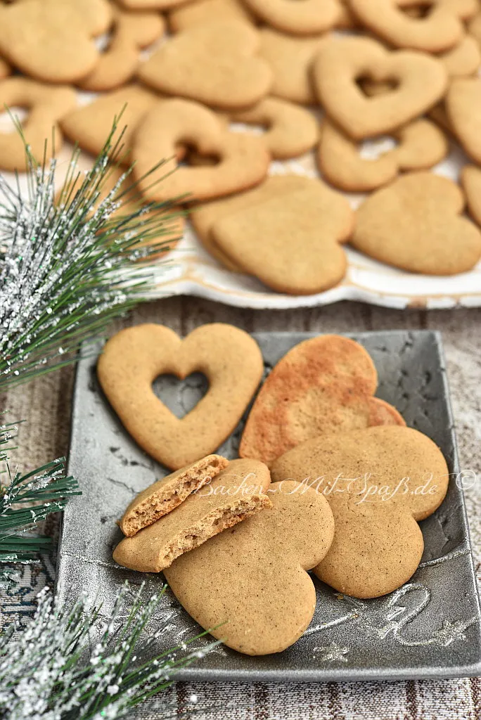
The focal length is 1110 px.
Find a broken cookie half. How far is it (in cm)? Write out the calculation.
Location: (198, 516)
Opposite edges: (119, 564), (268, 472)
Apparent size = sqrt((268 - 119)**2 + (564 - 472)**2) = 175 px
True size ~ 6.0 cm
Depth = focal length * true size / apparent size = 1110 * 6.0 / 175 = 38.1 cm
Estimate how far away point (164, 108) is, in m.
0.491
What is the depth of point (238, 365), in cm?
43.3
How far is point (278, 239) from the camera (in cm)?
46.7
